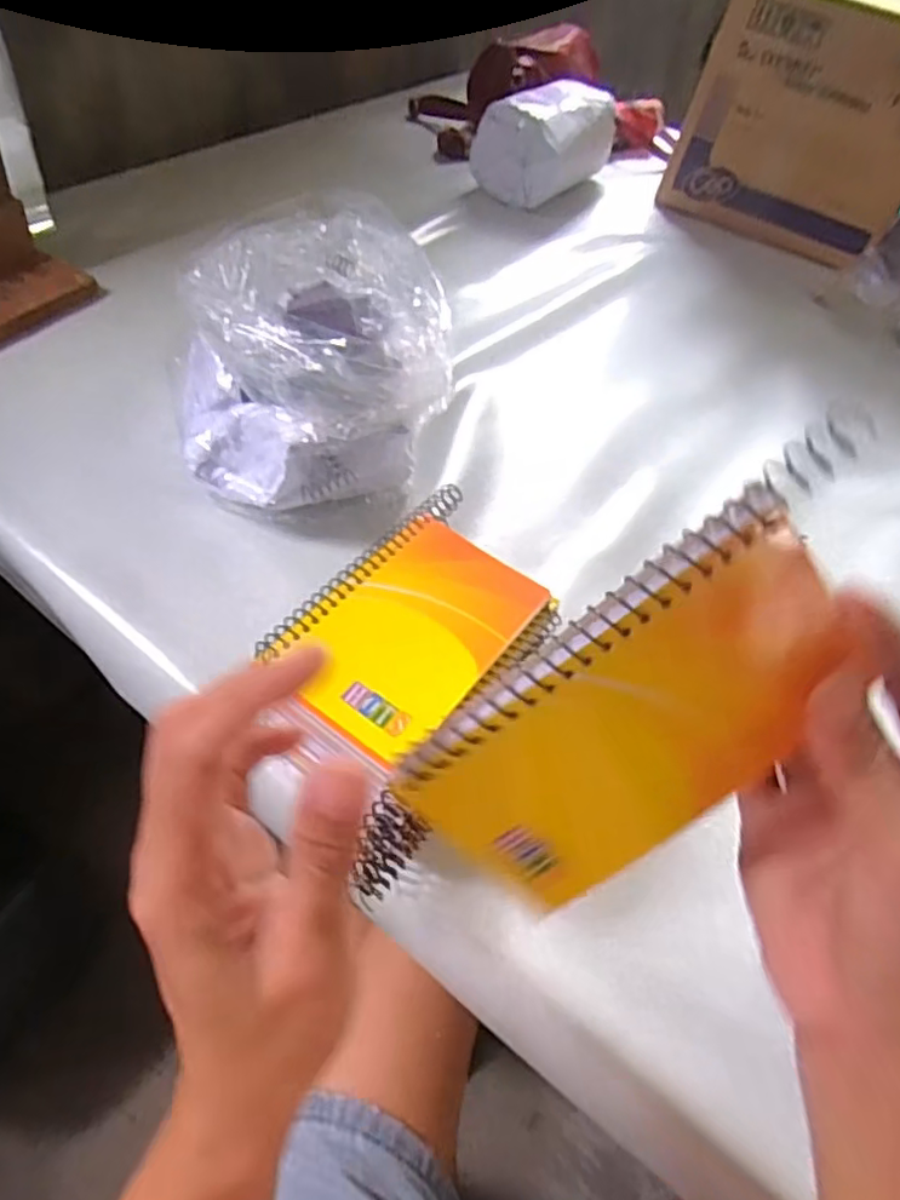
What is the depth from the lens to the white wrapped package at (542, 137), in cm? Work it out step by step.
Opposite edges: (471, 144), (613, 143)
Physical size parallel to the image plane: about 18.4 cm
Size in the image = sqrt((613 - 471)^2 + (144 - 143)^2) = 142 px
Focal length: about 710 px
Depth = focal length * physical size / size in the image = 710 * 18.4 / 142 = 92.0 cm
